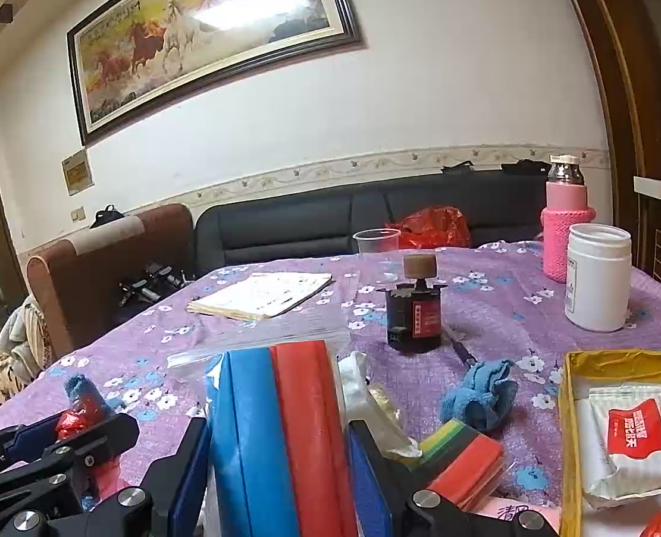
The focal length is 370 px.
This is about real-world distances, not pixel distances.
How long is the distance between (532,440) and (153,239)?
5.863 feet

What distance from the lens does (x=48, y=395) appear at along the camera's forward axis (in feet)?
1.099

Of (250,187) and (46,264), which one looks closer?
(46,264)

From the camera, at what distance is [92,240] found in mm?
1308

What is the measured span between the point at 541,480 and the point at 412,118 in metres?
1.694

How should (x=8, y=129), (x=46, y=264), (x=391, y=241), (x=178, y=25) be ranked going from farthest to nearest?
(x=8, y=129)
(x=178, y=25)
(x=46, y=264)
(x=391, y=241)

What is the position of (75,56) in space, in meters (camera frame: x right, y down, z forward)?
(-1.695, -1.652, 1.831)

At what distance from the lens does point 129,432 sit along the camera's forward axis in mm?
145

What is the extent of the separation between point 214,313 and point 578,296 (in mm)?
502

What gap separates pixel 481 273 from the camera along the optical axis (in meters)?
0.553

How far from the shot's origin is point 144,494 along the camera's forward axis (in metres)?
0.065

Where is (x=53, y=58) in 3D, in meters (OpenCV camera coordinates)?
(-1.968, -1.768, 1.860)

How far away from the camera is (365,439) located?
3.93 inches

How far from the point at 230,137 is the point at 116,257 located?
0.878 m

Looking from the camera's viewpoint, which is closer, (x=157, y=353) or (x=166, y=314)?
(x=157, y=353)

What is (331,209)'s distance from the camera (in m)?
1.594

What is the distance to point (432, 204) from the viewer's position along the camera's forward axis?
4.851 ft

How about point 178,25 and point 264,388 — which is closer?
point 264,388

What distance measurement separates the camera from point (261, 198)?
178.6cm

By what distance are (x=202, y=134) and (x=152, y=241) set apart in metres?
0.679

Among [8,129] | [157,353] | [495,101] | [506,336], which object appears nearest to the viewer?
[506,336]

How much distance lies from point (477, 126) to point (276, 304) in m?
1.482

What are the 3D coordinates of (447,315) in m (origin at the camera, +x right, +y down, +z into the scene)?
(0.141, 0.052, 0.423)
